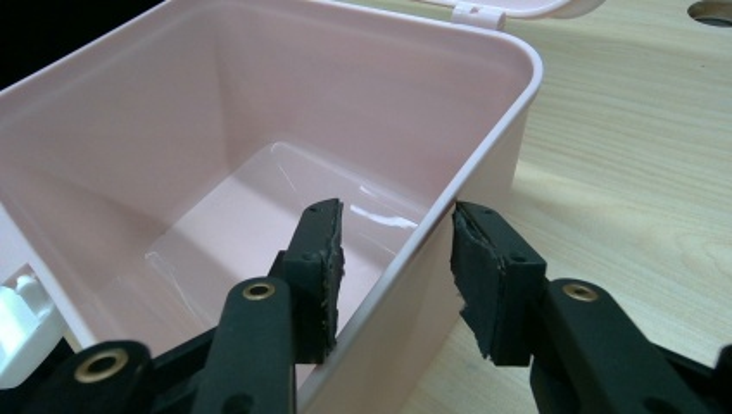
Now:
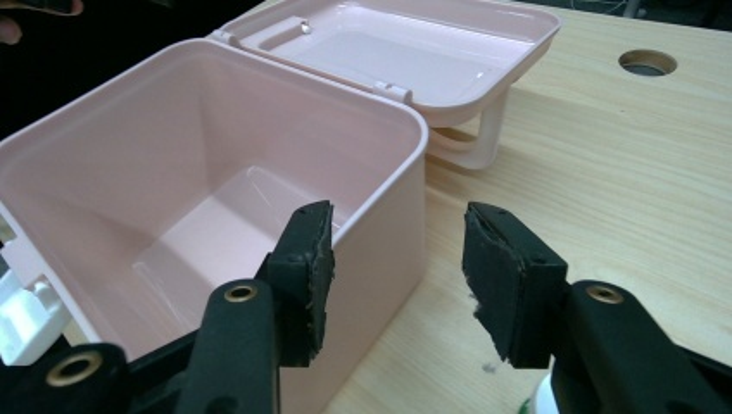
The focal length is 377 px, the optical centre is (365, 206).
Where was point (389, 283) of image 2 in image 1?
hidden
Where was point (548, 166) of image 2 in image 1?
[622, 130]
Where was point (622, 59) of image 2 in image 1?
[690, 11]
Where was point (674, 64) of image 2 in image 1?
out of view
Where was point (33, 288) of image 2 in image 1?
[15, 284]
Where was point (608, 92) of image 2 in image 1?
[681, 46]
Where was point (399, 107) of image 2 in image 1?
[499, 38]
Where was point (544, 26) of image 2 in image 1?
out of view
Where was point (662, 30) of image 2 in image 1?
out of view
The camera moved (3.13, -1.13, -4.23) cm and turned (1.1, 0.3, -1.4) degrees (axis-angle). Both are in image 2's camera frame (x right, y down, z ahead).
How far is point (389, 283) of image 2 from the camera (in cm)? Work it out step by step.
Match in image 1: hidden, so can't triangulate
Depth by eye ≈ 20.7 cm
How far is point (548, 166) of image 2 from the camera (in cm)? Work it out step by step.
Match in image 1: (622, 130)
Lens distortion: small
With the camera's turn undone = (622, 130) rotated by (-1.1, -0.3, 1.4) degrees = (620, 144)
Shift in x = 620 - 548 = 72 px
Pixels from centre = 620 - 365 = 255 px
Depth = (focal length × move right - pixels from centre × move ahead) / shift = (377 × 3.13 - 255 × (-4.23)) / 72 = (1180.01 - (-1078.65)) / 72 = 2258.66 / 72 = 31.4 cm
